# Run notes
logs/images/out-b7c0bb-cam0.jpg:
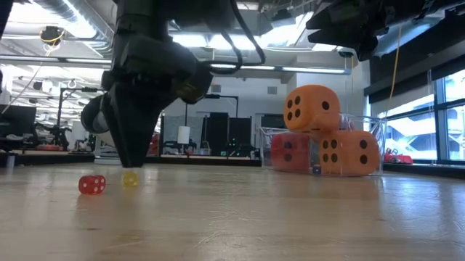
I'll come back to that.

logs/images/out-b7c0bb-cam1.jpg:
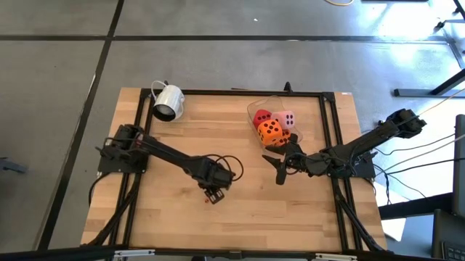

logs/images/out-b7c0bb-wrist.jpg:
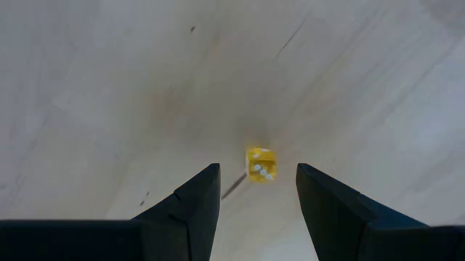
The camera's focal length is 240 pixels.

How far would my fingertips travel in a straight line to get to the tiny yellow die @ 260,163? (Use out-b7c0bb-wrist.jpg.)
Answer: 0.021m
